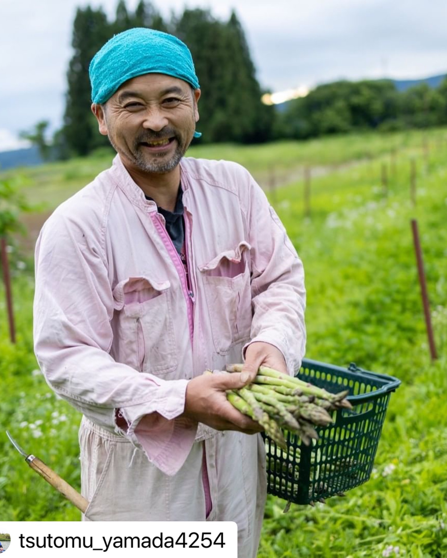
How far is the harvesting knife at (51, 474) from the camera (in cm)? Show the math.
Edge pixels: (7, 437), (87, 507)
Real size across the line of sight ≈ 36.2 cm
Size in the image = √((87 - 7)² + (507 - 437)²) = 106 px
Focal length ≈ 650 px
Depth = focal length × real size / size in the image = 650 × 36.2 / 106 = 222.0 cm
